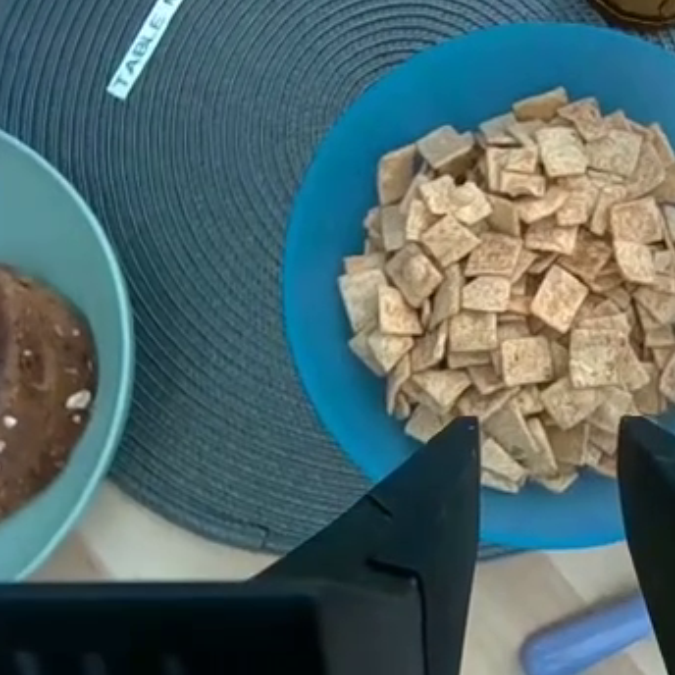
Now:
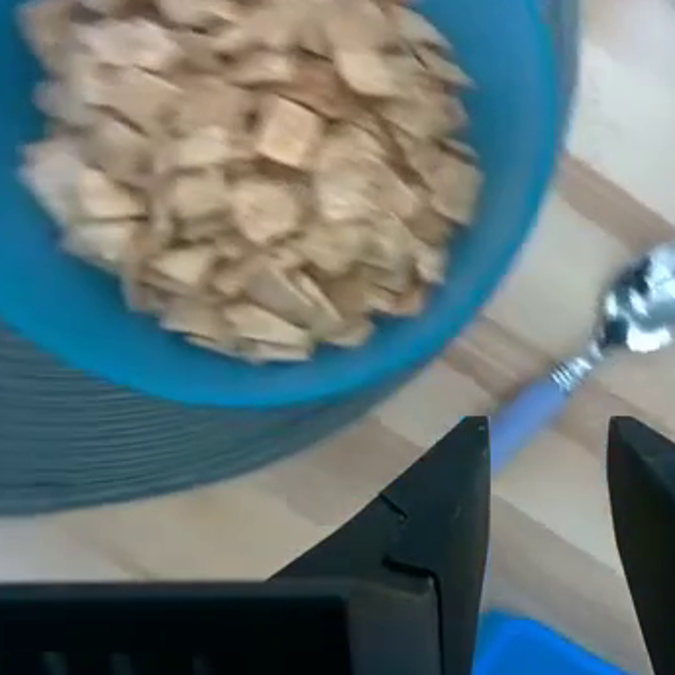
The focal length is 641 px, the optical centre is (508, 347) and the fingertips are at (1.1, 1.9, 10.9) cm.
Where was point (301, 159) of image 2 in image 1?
[563, 324]
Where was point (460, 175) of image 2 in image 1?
out of view
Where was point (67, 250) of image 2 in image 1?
[353, 347]
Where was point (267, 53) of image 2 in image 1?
[557, 227]
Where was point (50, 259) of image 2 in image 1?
[340, 350]
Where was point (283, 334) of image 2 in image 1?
[507, 468]
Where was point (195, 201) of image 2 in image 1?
[469, 338]
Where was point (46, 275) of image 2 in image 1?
[335, 362]
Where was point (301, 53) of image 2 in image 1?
[584, 232]
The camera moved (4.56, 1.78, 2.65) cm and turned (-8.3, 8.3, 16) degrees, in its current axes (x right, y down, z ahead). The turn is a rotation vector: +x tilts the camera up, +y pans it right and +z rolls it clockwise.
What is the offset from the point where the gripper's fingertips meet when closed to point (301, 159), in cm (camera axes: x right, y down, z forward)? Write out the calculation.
In image 1: (563, 324)
Lens distortion: small
Corrected for the turn = (563, 324) rotated by (8.3, -8.3, -16) degrees = (449, 229)
Shift in x = 449 − 301 = 148 px
Pixels from centre = 449 − 508 = -59 px
Depth = (focal length × move right − pixels from centre × move ahead) ÷ shift = (641 × 4.56 − (-59) × 2.65) ÷ 148 = (2922.96 − (-156.35)) ÷ 148 = 3079.31 ÷ 148 = 20.8 cm
Right of the camera = (x − centre x) × depth ÷ focal length = (301 − 508) × 20.8 ÷ 641 = -6.7 cm
Down from the camera = (y − centre y) × depth ÷ focal length = (159 − 347) × 20.8 ÷ 641 = -6.1 cm
Offset = (right, down, depth) − fingertips = (-6.7, -6.1, 20.8) − (1.1, 1.9, 10.9) = (-7.8, -8.0, 9.9) cm
Between the fingers? no
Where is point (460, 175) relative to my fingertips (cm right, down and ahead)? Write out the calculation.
In image 1: out of view, so can't triangulate
Depth by eye ≈ 23.0 cm
Right of the camera = (x − centre x) × depth ÷ focal length = (460 − 508) × 23.0 ÷ 641 = -1.7 cm
Down from the camera = (y − centre y) × depth ÷ focal length = (175 − 347) × 23.0 ÷ 641 = -6.2 cm
Offset = (right, down, depth) − fingertips = (-1.7, -6.2, 23.0) − (1.1, 1.9, 10.9) = (-2.8, -8.1, 12.1) cm
Between the fingers? no
